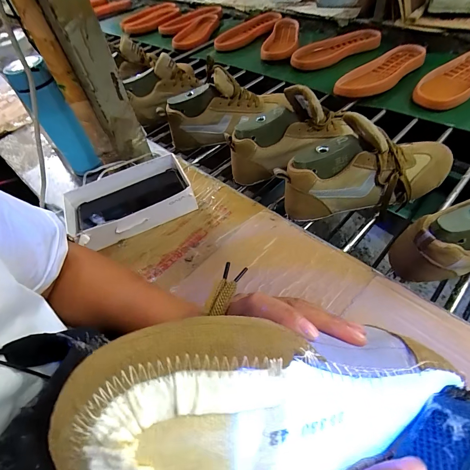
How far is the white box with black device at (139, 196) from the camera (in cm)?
46.5
